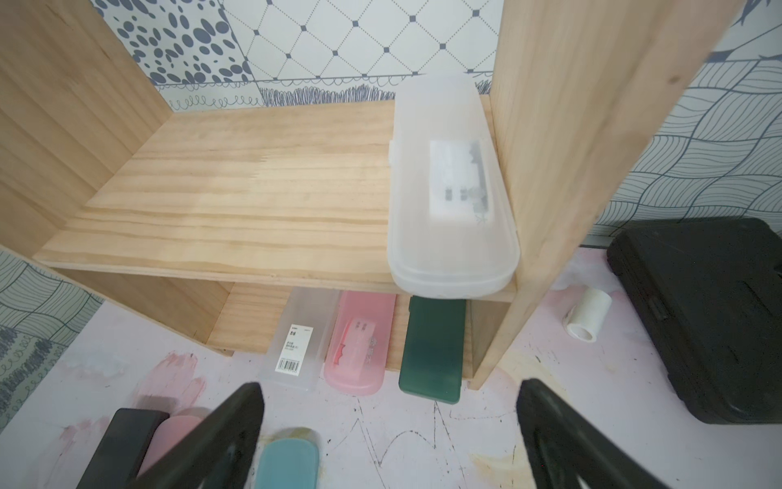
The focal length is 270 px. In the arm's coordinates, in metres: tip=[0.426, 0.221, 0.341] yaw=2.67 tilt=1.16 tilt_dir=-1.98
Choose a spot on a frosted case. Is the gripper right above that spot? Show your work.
Frosted case: pixel (448, 203)
Going straight down, the gripper lands at: (419, 458)
Gap right in the picture ≈ 0.035 m
Gap up in the picture ≈ 0.104 m
Picture right, in the arm's axes = (cos(yaw), sin(yaw)) = (cos(2.67), sin(2.67)) = (-0.891, 0.454)
Picture up, in the arm's axes = (-sin(yaw), cos(yaw)) = (-0.454, -0.891)
Move = gap right * picture right + gap up * picture up = 0.035 * (-0.891, 0.454) + 0.104 * (-0.454, -0.891) = (-0.078, -0.077) m
Target = tip + move = (0.426, 0.221) + (-0.078, -0.077) = (0.348, 0.144) m
Length of the move = sqrt((-0.078)^2 + (-0.077)^2) = 0.110 m
Lined up (within 0.02 m)? 0.110 >= 0.02, so no
